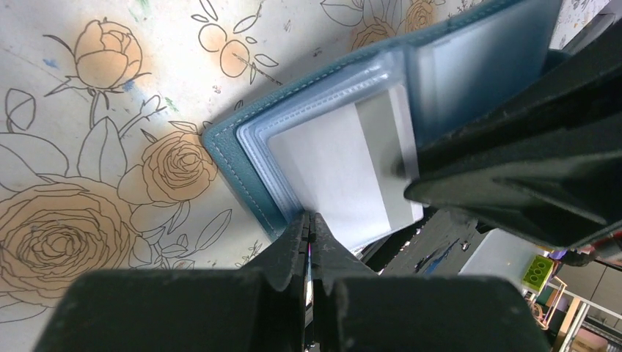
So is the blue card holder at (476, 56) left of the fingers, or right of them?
The answer is right.
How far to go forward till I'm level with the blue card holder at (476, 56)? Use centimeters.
3.6cm ahead.
